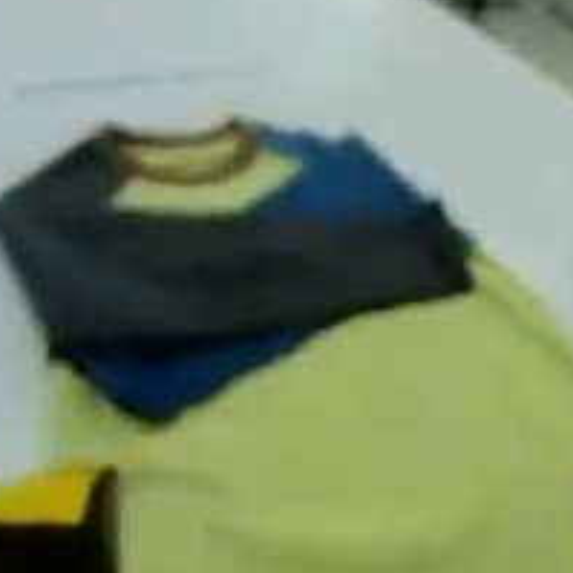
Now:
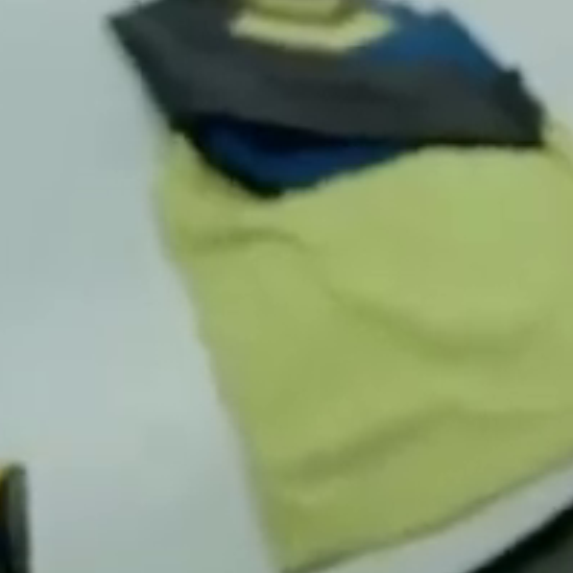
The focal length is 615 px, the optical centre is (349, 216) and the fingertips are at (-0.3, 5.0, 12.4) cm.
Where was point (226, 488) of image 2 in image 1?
out of view
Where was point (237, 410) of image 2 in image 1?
out of view
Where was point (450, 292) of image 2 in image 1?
[377, 501]
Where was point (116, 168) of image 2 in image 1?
out of view
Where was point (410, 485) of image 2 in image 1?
out of view
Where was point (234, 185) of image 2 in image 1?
[122, 415]
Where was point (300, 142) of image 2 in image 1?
[193, 348]
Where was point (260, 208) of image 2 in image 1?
[154, 439]
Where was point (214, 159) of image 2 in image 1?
[99, 386]
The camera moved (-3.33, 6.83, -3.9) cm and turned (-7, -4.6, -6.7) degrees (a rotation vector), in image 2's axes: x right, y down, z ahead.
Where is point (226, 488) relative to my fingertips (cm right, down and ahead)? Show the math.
In image 1: out of view, so can't triangulate
Estimated depth ≈ 22.5 cm
Right of the camera ≈ -4.9 cm
Down from the camera ≈ 10.9 cm
From the fingertips = (right, down, depth) - fingertips = (-4.9, 10.9, 22.5) - (-0.3, 5.0, 12.4) = (-4.6, 5.9, 10.1) cm
Would closing now pinch that exact spot? no
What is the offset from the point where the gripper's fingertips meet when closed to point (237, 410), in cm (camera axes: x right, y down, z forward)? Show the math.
In image 1: out of view, so can't triangulate
Estimated depth ≈ 24.8 cm
Right of the camera ≈ -4.7 cm
Down from the camera ≈ 8.2 cm
From the fingertips = (right, down, depth) - fingertips = (-4.7, 8.2, 24.8) - (-0.3, 5.0, 12.4) = (-4.4, 3.2, 12.4) cm
Would closing now pinch that exact spot? no
